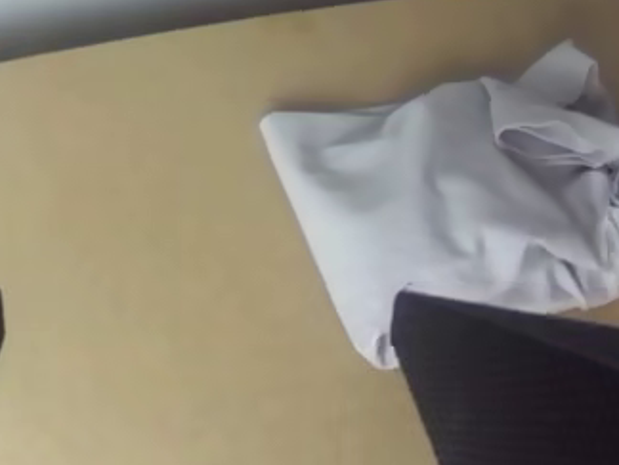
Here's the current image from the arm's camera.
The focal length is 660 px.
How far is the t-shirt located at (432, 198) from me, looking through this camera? approximately 41.7 cm
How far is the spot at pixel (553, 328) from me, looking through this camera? approximately 7.9 cm
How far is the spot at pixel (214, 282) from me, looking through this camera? approximately 40.1 cm
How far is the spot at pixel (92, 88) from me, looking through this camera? approximately 43.8 cm
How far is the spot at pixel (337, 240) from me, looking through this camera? approximately 41.5 cm
